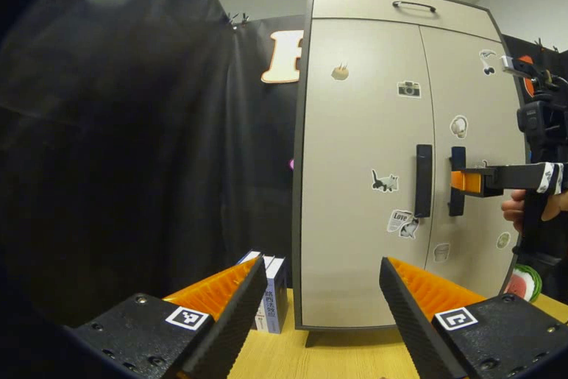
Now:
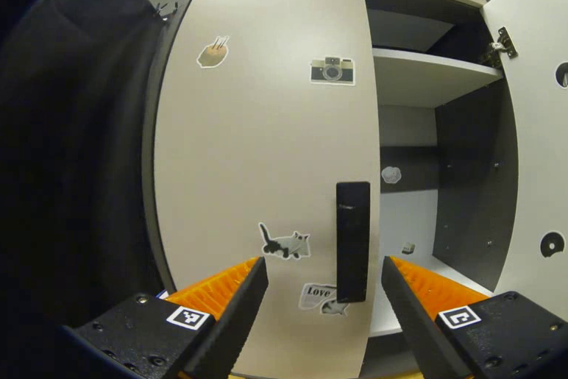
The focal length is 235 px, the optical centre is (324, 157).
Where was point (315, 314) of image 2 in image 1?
[395, 237]
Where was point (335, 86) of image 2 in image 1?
[412, 99]
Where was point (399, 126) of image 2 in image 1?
hidden
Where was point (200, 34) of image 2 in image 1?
[327, 58]
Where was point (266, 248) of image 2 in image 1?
[374, 185]
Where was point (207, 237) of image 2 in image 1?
[338, 179]
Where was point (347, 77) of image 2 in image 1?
[417, 94]
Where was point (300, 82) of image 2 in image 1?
[393, 97]
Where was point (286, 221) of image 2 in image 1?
[387, 168]
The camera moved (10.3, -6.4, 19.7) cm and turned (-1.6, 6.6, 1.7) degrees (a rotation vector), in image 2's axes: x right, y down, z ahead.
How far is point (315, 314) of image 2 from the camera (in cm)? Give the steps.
Same point in image 1: (395, 237)
Lens distortion: too large to triangulate
Depth by eye ≈ 22.7 cm
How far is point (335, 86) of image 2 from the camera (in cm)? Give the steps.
Same point in image 1: (412, 99)
Lens distortion: too large to triangulate
Depth by eye ≈ 23.2 cm
